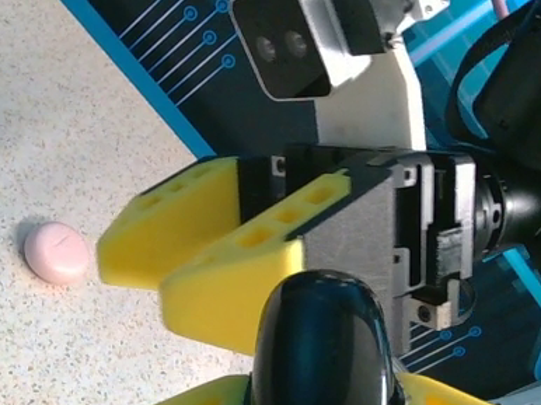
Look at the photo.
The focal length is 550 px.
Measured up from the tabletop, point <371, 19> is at 310mm.
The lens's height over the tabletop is 326mm.
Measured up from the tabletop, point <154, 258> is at 204mm.
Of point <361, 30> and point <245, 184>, point <245, 184> is lower.
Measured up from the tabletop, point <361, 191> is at 285mm.
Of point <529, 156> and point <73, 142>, point <529, 156> is higher.
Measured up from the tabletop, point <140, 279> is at 198mm.
